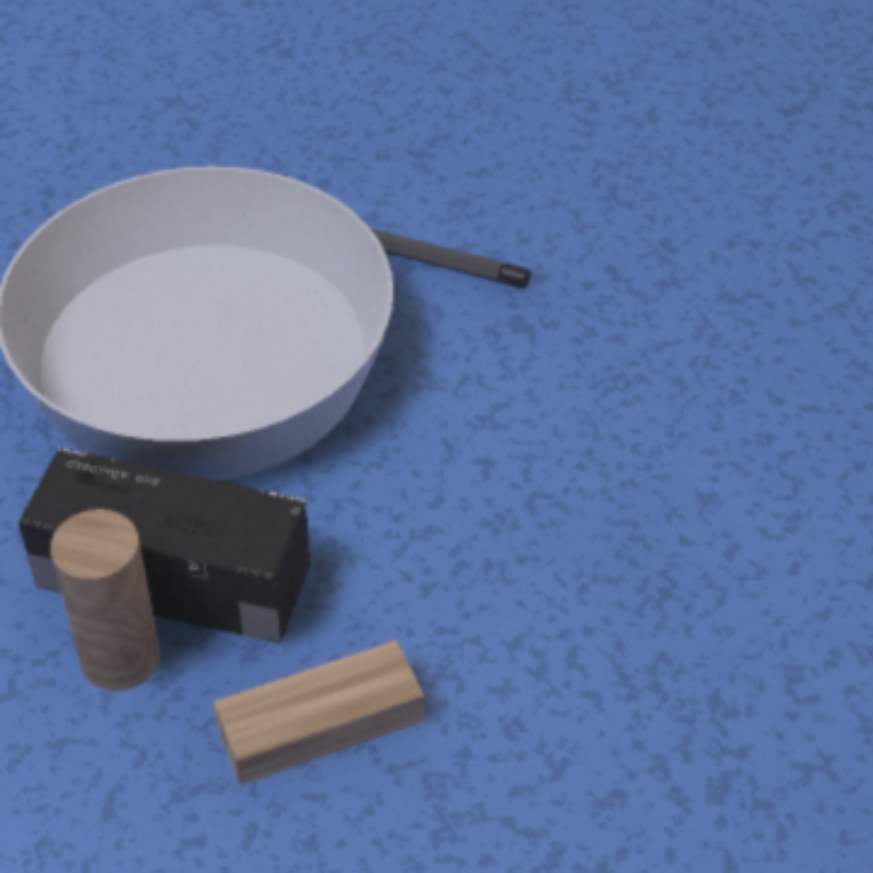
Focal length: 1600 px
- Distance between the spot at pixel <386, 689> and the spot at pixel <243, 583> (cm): 4.9
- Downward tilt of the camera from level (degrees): 48
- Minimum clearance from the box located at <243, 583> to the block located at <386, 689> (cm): 1.9
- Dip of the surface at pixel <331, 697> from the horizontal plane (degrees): 0
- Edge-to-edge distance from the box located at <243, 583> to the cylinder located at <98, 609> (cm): 0.4
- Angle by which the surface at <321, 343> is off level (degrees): 0
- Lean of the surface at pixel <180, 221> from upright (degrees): 18
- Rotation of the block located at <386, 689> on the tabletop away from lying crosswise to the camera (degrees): 23
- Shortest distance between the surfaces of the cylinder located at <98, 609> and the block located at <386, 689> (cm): 2.6
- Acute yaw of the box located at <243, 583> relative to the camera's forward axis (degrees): 77
